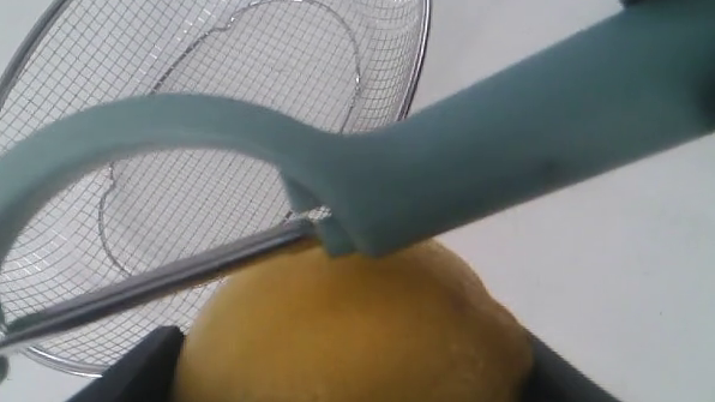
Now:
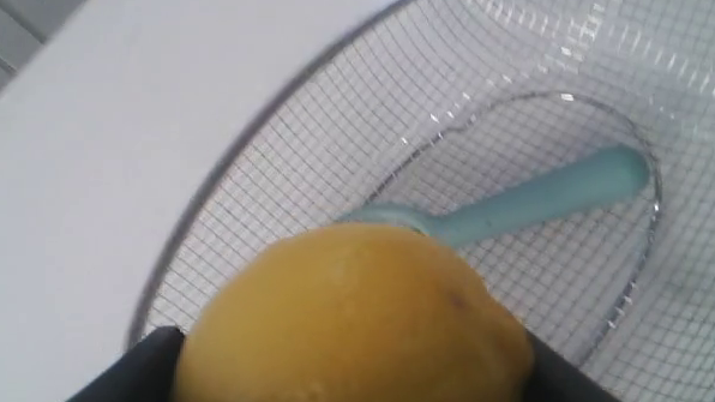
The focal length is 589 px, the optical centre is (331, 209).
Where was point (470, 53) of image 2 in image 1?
out of view
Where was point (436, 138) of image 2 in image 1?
[203, 36]
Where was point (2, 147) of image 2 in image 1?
out of view
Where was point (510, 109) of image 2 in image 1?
[259, 11]
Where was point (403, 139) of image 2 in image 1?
[177, 38]
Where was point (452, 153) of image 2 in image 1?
[217, 47]
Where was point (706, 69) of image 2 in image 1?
out of view
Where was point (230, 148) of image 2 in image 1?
[21, 44]
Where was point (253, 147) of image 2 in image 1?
[42, 43]
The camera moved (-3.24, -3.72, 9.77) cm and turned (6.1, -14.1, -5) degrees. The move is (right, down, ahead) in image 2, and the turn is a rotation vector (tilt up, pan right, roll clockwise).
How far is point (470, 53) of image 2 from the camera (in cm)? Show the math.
In image 1: out of view, so can't triangulate
Estimated depth ≈ 30.7 cm
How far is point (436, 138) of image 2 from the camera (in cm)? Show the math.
In image 1: (203, 36)
Lens distortion: small
With the camera's turn undone = (203, 36) rotated by (-6.1, 14.1, 5) degrees = (363, 101)
Parallax in x = 363 − 436 = -73 px
Pixels from centre = 363 − 331 = 32 px
Depth = (focal length × move right − pixels from centre × move ahead) ÷ parallax = (589 × (-3.24) − 32 × 9.77) ÷ (-73) = (-1908.36 − 312.64) ÷ (-73) = -2221 ÷ (-73) = 30.4 cm
